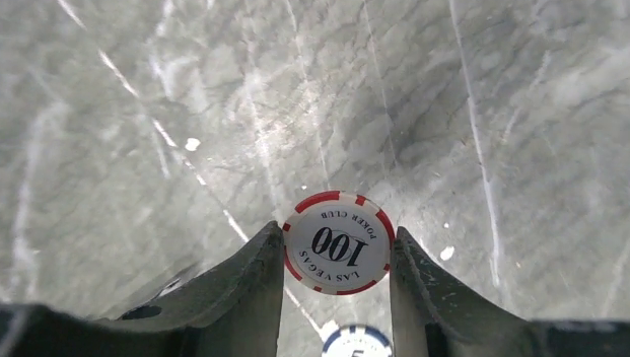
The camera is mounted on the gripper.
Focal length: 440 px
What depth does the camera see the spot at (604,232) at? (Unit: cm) About 20.8 centimetres
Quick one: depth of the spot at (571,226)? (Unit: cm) About 21.0 centimetres
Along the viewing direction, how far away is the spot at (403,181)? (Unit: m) About 0.218 metres
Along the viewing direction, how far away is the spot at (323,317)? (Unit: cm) About 24.4 centimetres
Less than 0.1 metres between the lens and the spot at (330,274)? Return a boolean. False
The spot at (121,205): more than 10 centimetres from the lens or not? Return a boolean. True
